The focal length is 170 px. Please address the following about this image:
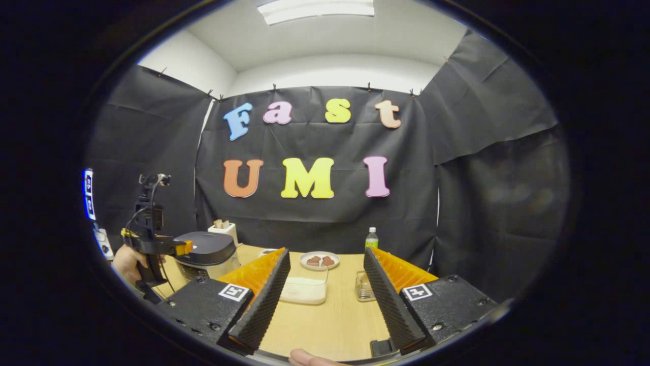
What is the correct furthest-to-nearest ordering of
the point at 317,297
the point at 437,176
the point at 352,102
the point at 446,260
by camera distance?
the point at 352,102, the point at 437,176, the point at 446,260, the point at 317,297

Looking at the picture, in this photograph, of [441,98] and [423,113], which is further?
[423,113]

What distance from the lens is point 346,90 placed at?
3.803 feet

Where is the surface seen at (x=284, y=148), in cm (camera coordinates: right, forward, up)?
(-29.7, 111.8, 31.4)

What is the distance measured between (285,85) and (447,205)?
5.616 ft

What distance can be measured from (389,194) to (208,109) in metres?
1.611

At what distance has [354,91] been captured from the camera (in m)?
1.158

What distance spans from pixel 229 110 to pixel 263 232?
3.663 ft

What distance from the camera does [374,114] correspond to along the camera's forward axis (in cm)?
113.1

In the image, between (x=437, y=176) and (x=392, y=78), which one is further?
(x=392, y=78)

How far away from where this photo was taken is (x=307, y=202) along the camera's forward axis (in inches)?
42.55

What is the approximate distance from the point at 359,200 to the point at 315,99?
95.7cm

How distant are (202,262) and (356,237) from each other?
0.904 meters

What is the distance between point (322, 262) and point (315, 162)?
73.4cm

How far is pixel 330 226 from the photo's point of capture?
1038mm

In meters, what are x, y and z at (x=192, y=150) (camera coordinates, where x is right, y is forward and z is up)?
(-1.001, 0.886, 0.311)

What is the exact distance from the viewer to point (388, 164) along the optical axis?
105.1 centimetres

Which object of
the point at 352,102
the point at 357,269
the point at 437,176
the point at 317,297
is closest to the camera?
the point at 317,297

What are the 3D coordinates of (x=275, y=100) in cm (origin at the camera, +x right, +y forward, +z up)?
(-41.3, 113.1, 80.5)

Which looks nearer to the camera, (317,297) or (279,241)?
(317,297)

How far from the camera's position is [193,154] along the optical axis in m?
0.888

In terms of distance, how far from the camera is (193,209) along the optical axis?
84.2cm

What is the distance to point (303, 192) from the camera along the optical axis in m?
1.095
